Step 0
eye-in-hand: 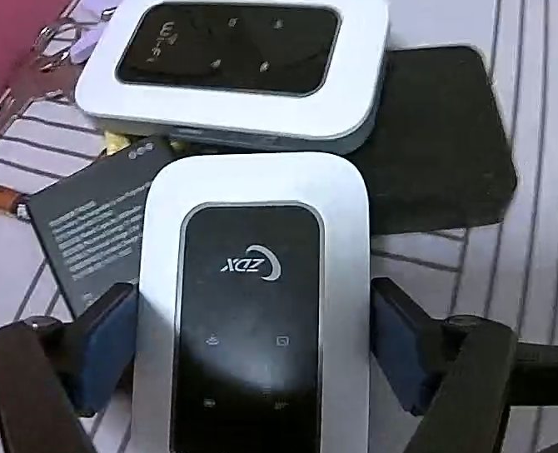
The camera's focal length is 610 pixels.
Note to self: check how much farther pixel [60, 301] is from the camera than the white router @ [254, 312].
around 5.8 centimetres
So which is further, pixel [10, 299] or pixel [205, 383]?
pixel [10, 299]
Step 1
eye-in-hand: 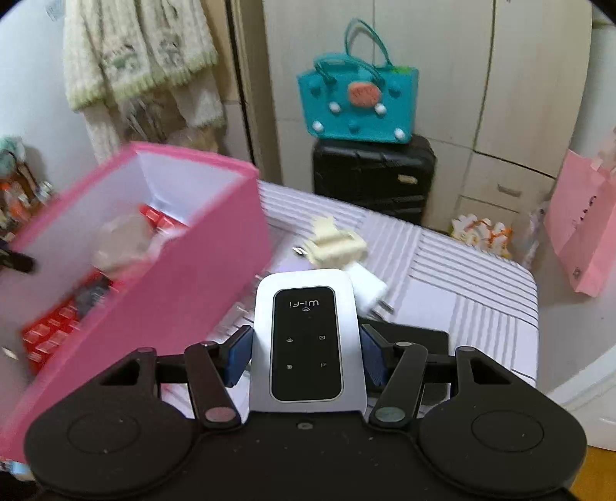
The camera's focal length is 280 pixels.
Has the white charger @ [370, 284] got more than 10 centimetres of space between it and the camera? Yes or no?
yes
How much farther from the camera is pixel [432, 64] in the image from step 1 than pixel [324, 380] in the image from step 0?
51.2 centimetres
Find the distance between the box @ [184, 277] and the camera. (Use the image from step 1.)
around 18.6 centimetres
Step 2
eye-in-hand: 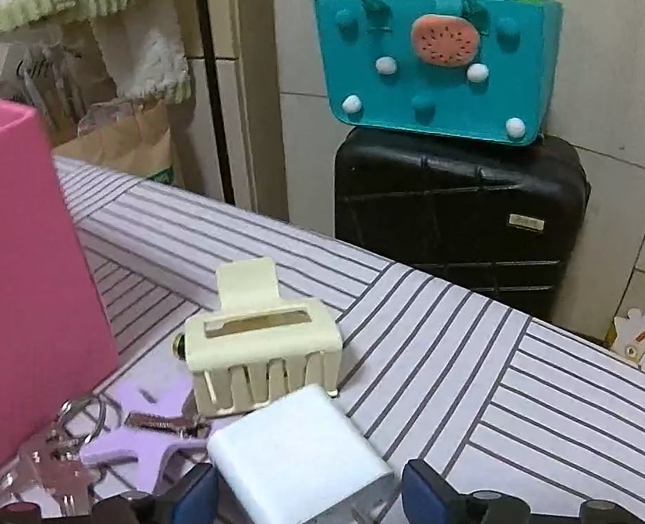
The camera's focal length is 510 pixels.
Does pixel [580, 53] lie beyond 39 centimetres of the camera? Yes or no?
yes
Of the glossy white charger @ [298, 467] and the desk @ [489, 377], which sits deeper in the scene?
the desk
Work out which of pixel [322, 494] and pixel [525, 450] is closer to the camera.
pixel [322, 494]
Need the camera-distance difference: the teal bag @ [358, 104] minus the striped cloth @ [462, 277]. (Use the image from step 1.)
around 37.4 centimetres
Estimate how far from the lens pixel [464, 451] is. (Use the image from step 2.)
around 16.9 centimetres
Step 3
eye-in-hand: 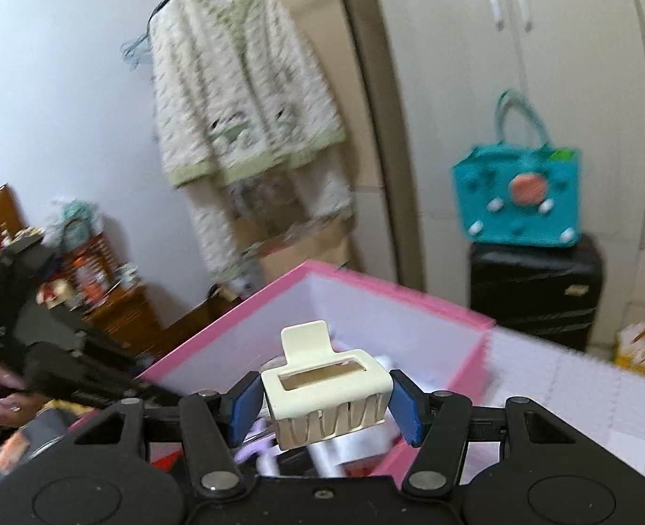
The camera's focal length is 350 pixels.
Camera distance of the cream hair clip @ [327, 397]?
around 10.8 centimetres
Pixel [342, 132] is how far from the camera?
around 111.8 centimetres
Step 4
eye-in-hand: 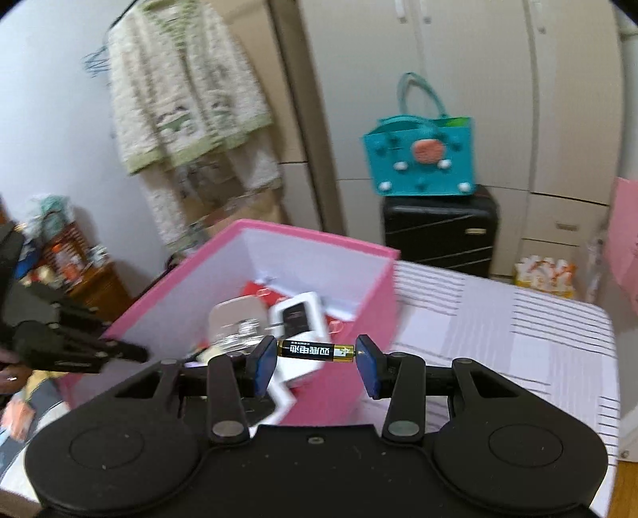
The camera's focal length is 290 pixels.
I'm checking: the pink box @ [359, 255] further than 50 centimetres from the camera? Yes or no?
no
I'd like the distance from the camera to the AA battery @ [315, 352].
around 13.7 centimetres
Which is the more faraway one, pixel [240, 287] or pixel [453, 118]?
pixel [453, 118]
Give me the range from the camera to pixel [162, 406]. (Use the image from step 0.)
around 12.6 centimetres
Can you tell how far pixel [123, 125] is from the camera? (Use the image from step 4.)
around 70.1 centimetres
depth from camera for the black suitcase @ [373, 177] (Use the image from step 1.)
around 77.4 centimetres
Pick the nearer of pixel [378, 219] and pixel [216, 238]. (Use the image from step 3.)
pixel [216, 238]
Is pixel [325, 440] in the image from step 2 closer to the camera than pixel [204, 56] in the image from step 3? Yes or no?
yes
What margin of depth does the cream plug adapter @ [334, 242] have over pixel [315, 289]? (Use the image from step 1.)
around 12.6 centimetres
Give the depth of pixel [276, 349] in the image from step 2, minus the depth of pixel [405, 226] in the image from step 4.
-67.1 centimetres
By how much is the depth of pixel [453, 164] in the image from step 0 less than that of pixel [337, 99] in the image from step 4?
70.1 centimetres
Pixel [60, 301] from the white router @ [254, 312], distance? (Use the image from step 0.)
around 8.7 centimetres
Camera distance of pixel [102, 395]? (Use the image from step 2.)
around 19.0 centimetres
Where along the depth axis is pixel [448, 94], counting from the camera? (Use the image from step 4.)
around 72.0 centimetres
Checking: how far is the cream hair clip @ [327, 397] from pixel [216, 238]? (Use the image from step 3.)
around 101.9 centimetres
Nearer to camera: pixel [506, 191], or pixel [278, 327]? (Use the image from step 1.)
pixel [278, 327]
